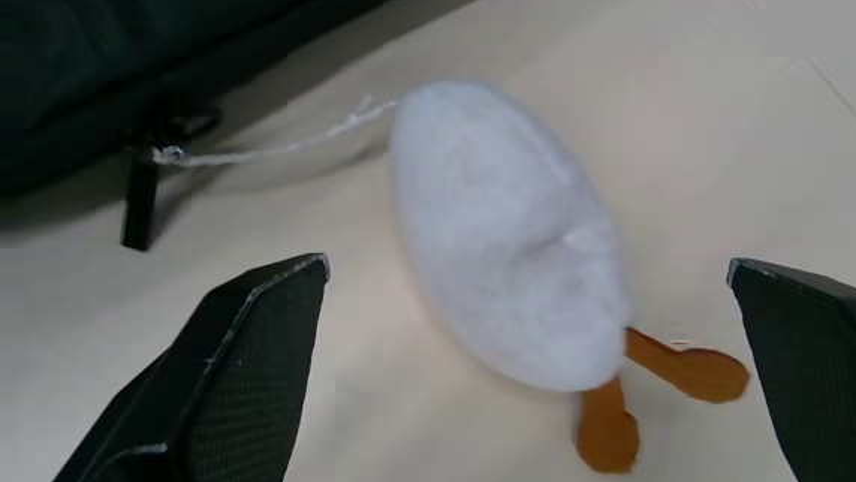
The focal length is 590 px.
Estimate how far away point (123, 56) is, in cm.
13.5
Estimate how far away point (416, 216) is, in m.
0.148
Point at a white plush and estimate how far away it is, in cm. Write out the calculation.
Location: (509, 232)
Endpoints: (457, 340), (610, 216)
Span in the image = √((610 - 457)² + (340 - 216)²) = 197 px
True span ≈ 5.1 cm
Distance from the camera = focal length · true span / span in the image = 590 · 5.1 / 197 = 15.3 cm
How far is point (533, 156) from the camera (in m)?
0.145
